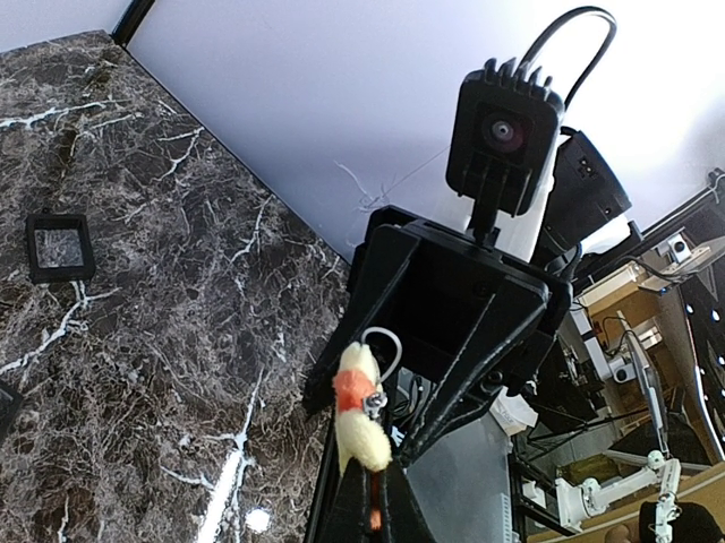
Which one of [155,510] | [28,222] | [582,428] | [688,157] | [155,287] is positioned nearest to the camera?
[155,510]

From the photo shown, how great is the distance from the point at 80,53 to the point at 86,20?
7.9cm

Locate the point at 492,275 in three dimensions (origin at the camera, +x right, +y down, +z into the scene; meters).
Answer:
(0.055, 0.003, 0.152)

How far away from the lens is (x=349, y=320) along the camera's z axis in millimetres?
128

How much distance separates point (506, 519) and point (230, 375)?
669 millimetres

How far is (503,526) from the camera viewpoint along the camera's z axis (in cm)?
64.5

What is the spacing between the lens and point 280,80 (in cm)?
61.2

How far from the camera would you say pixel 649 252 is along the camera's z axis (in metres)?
0.673

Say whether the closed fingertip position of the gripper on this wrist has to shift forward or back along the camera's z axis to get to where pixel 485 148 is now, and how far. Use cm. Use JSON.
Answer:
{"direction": "forward", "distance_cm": 3.8}

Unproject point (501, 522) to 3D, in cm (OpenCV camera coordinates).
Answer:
(29.7, 52.2, 64.7)

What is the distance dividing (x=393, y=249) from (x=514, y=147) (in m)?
0.060

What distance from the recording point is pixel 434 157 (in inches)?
25.57

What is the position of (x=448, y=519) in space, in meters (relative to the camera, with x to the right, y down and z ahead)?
(0.151, 0.418, 0.543)

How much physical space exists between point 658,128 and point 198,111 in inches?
34.63

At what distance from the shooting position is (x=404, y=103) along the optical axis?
1.989 feet

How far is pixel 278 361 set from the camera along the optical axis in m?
0.483

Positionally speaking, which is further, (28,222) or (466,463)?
(466,463)

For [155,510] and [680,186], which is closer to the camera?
[155,510]

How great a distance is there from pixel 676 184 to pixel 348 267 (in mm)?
704

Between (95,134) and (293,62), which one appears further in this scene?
(293,62)

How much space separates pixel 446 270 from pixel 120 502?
0.324 metres

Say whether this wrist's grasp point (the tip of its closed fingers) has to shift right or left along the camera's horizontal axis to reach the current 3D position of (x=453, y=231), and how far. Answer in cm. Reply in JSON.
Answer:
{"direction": "right", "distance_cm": 4.3}

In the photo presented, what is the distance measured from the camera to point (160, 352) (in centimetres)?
36.2

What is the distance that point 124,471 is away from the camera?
0.267 metres

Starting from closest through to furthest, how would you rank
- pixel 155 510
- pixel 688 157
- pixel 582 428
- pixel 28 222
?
pixel 155 510 → pixel 28 222 → pixel 688 157 → pixel 582 428

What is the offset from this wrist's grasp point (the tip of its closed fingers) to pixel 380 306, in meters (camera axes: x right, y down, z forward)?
(0.005, -0.041, 0.042)

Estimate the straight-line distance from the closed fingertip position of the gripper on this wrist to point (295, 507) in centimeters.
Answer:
36.2
